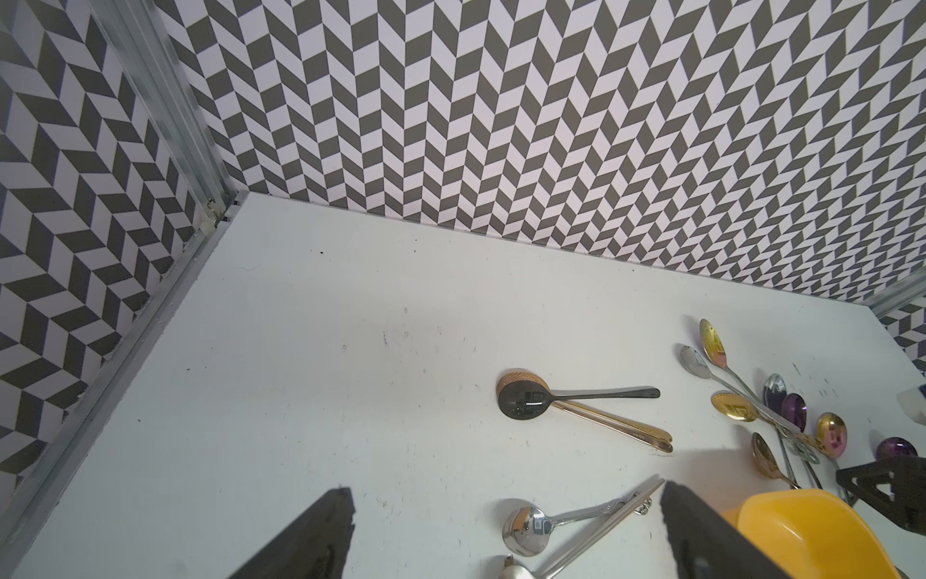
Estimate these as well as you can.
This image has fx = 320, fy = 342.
Give the along-axis distance from the fingertip plane to the black spoon at (x=525, y=399).
[A] 20.8 cm [B] 40.0 cm
-> A
Which direction along each gripper axis, and how far, to get the fingertips on the silver spoon at (x=528, y=527)?
[A] 3.6 cm left, then 19.8 cm down, then 10.8 cm forward [B] 3.6 cm left, then 19.8 cm up, then 10.8 cm forward [C] 3.6 cm right, then 19.8 cm up, then 10.8 cm forward [D] 3.6 cm right, then 19.8 cm down, then 10.8 cm forward
-> D
How far sideways must you move the gripper to be aligned with the black spoon at (x=525, y=399)?
[A] 4.2 cm right [B] 4.2 cm left
-> A
